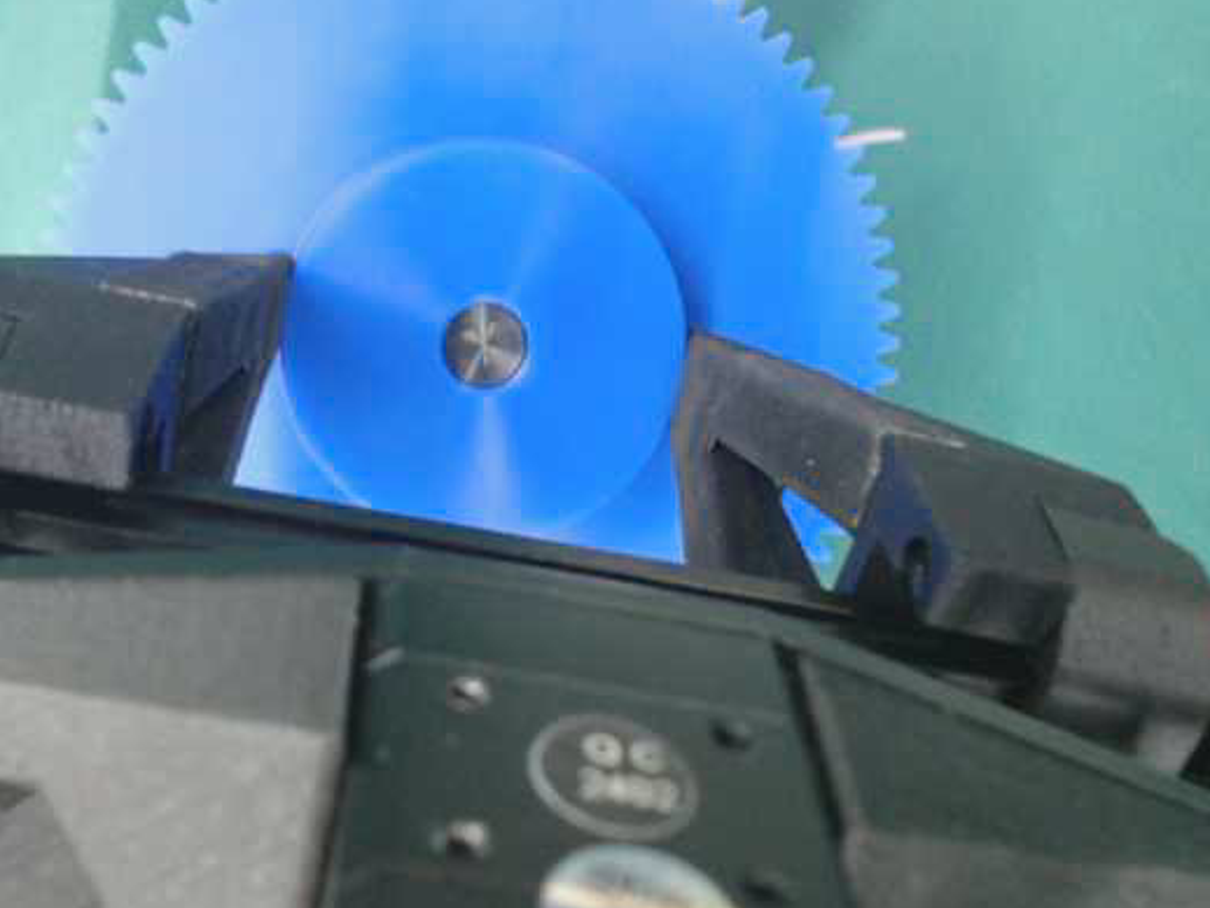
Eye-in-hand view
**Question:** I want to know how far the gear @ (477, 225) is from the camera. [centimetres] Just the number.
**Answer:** 19.3

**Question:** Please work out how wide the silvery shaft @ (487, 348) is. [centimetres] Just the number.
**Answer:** 1.1

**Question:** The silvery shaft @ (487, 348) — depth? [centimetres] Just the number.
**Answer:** 19.6

